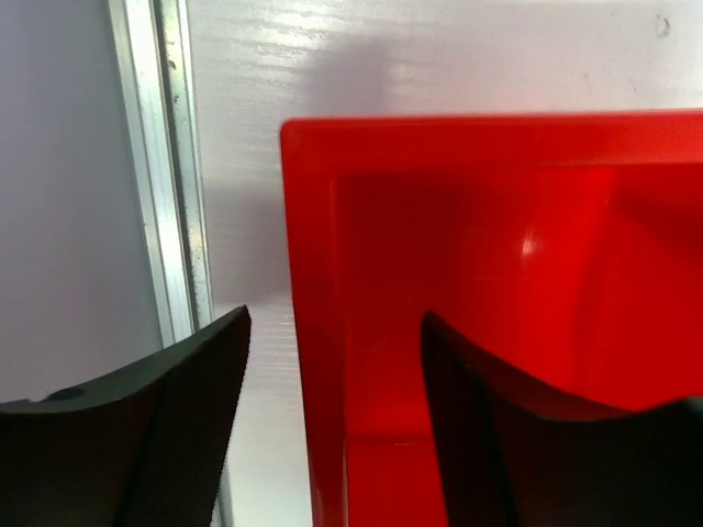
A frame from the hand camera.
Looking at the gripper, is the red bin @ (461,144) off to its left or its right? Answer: Hmm, right.
